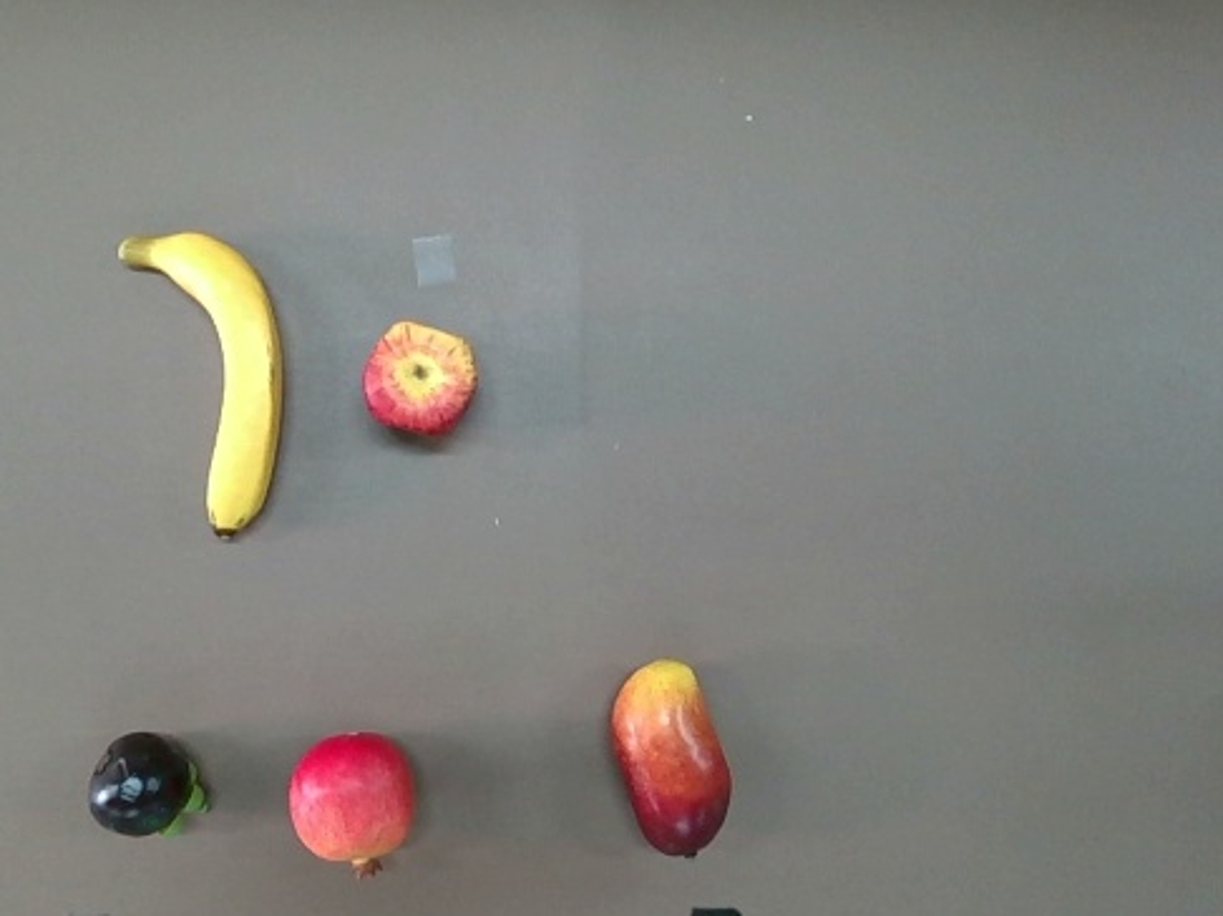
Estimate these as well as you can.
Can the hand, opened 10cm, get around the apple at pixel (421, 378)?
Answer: Yes.
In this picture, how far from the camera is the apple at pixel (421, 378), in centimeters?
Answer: Approx. 55.4cm.
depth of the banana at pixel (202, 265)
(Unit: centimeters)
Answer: Approx. 57.9cm.
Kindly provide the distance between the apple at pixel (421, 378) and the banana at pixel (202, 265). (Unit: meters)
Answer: Approx. 0.152m.
